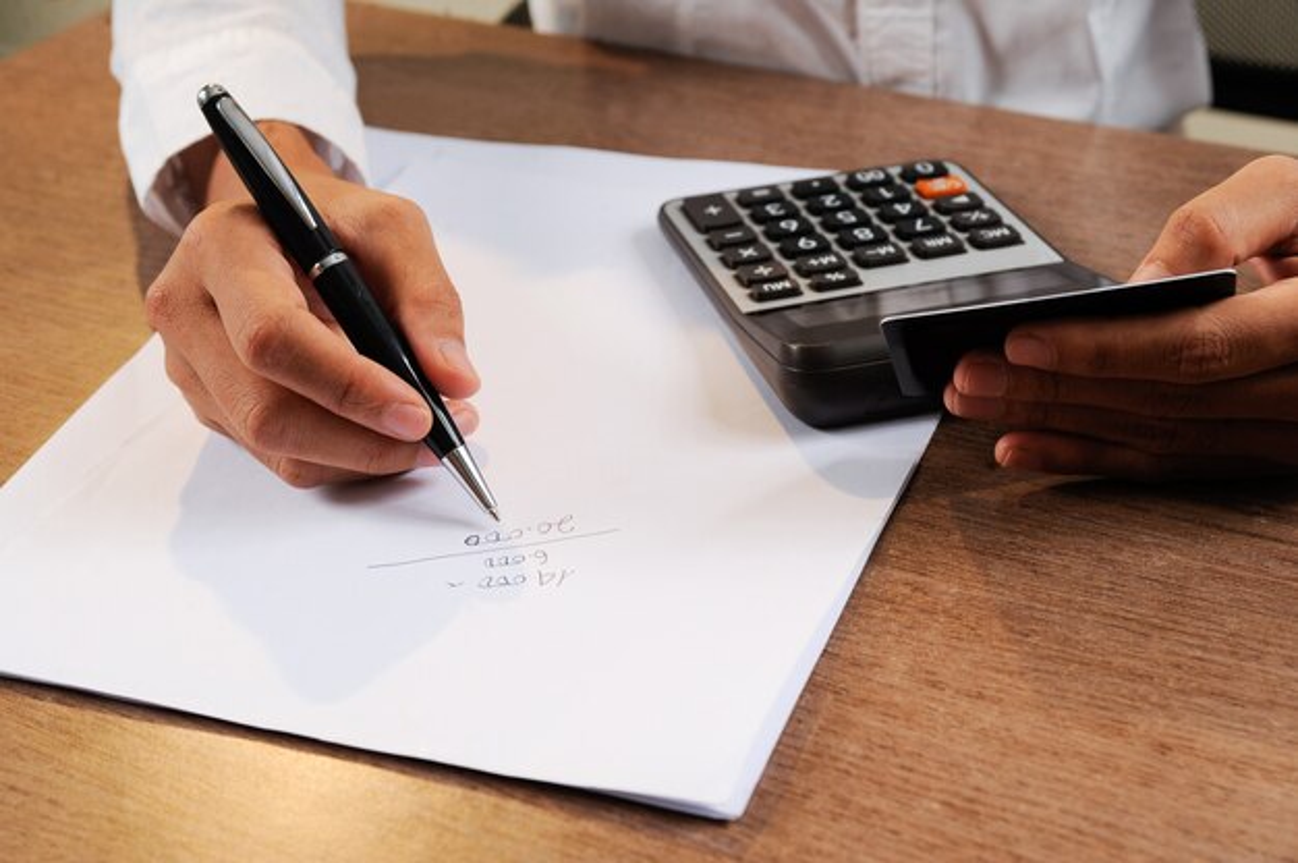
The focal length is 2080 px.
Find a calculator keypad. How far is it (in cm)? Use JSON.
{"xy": [855, 233], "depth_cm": 57.4}
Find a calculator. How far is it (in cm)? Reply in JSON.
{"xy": [855, 272], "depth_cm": 55.5}
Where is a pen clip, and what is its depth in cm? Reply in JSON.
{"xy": [258, 150], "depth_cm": 53.1}
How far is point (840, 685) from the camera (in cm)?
45.9
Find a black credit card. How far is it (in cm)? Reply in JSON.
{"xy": [996, 320], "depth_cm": 48.7}
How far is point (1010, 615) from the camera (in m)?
0.473
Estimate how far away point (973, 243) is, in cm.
56.9
